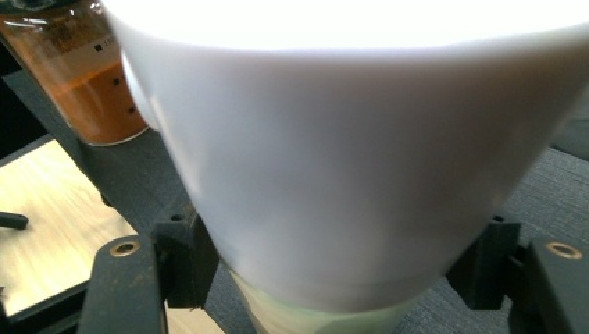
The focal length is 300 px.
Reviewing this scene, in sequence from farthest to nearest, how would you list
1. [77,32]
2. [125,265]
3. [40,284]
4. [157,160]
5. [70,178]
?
1. [70,178]
2. [40,284]
3. [157,160]
4. [77,32]
5. [125,265]

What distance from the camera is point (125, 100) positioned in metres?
0.189

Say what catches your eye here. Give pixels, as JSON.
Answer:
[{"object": "white cup", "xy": [347, 139]}, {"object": "glass jar", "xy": [89, 77]}]

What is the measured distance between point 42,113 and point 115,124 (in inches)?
3.18

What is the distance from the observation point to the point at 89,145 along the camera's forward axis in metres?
0.203

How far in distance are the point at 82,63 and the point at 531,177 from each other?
0.263 m

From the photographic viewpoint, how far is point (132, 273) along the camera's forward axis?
2.30 inches

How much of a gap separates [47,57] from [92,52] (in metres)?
0.022

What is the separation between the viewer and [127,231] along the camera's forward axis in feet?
1.242

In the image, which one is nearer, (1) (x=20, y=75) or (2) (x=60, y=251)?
(1) (x=20, y=75)

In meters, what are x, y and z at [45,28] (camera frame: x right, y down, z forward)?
(-0.126, -0.070, 0.152)

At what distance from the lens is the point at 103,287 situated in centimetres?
5.5

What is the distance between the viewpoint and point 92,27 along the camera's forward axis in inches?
6.23

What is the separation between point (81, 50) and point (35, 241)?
0.336 metres

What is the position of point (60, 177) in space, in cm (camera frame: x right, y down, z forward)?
(-34.5, 1.6, 44.2)

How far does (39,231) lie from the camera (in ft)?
1.261

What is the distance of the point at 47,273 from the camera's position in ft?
1.139

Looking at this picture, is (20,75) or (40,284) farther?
(40,284)
